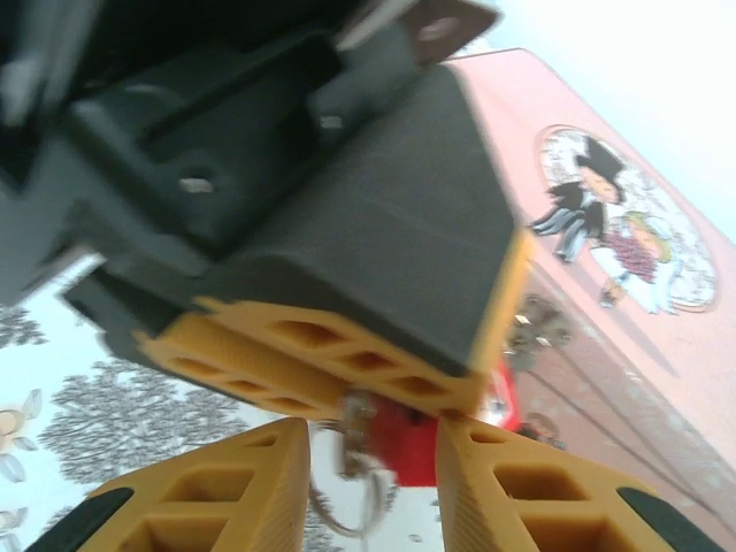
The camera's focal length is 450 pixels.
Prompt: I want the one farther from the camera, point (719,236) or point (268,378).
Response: point (719,236)

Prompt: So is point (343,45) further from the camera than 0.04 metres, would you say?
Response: yes

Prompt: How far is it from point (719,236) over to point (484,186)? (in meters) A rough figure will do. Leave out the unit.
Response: 0.26

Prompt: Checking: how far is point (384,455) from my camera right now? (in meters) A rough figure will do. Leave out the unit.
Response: 0.10

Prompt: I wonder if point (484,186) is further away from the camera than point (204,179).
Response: yes

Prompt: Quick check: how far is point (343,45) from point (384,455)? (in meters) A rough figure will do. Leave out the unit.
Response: 0.08

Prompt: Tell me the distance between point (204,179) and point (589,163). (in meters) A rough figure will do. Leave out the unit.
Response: 0.24

